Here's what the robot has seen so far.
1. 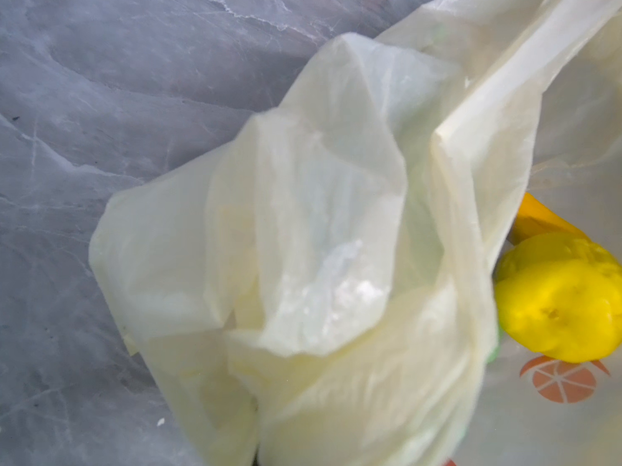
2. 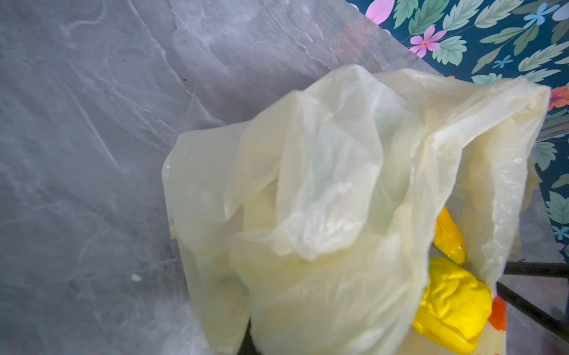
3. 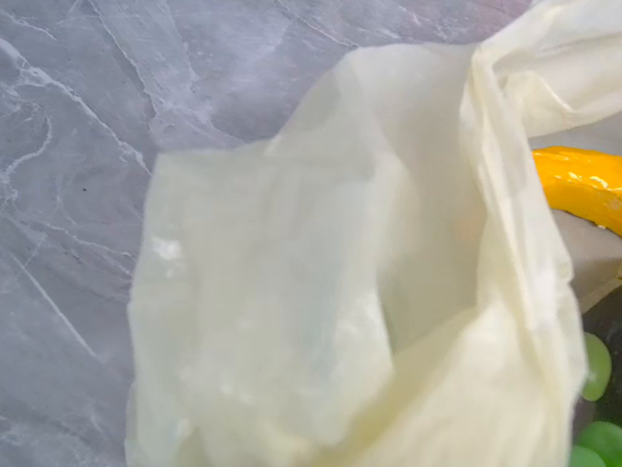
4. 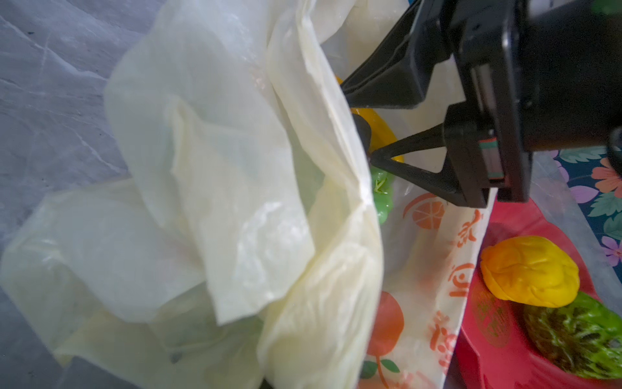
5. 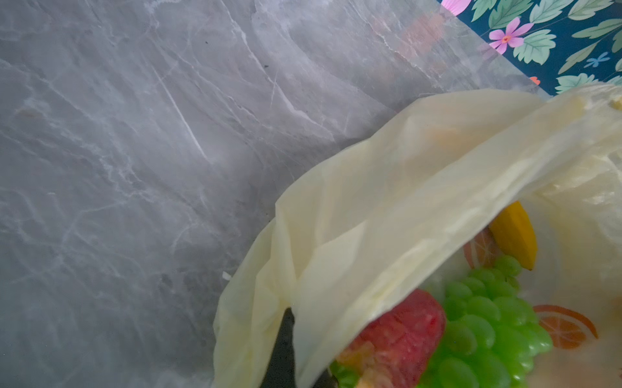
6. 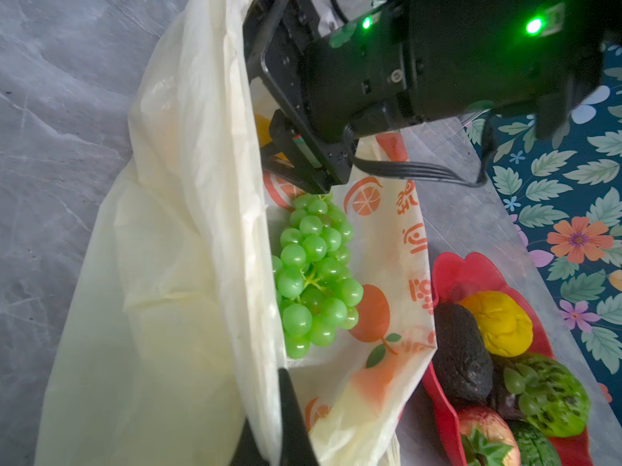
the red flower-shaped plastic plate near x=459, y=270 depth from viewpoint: 334 mm
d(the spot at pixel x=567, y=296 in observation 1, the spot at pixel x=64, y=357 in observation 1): 253 mm
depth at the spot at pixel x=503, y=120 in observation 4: 86 mm
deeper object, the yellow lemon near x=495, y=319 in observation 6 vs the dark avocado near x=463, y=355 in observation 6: the yellow lemon
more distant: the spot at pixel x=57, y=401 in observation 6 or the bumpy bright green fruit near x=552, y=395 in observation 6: the bumpy bright green fruit near x=552, y=395 in observation 6
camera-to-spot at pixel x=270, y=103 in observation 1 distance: 207 mm
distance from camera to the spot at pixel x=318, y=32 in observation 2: 268 mm
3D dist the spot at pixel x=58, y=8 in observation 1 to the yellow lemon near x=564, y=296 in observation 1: 330 mm
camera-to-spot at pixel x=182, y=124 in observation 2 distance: 163 mm
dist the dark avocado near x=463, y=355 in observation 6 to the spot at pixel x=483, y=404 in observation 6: 43 mm
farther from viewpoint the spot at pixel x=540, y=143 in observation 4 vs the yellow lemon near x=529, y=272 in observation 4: the yellow lemon near x=529, y=272 in observation 4
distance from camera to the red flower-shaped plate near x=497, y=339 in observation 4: 230 mm
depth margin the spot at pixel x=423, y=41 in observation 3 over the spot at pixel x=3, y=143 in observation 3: 61 mm
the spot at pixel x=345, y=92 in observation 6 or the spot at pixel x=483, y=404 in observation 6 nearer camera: the spot at pixel x=345, y=92 in observation 6
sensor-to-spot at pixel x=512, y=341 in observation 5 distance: 128 mm
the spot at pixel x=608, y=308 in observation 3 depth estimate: 169 mm
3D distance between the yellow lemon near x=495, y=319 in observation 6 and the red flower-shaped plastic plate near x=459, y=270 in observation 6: 59 mm
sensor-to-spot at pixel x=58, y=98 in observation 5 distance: 115 mm
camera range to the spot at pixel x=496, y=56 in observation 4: 73 mm
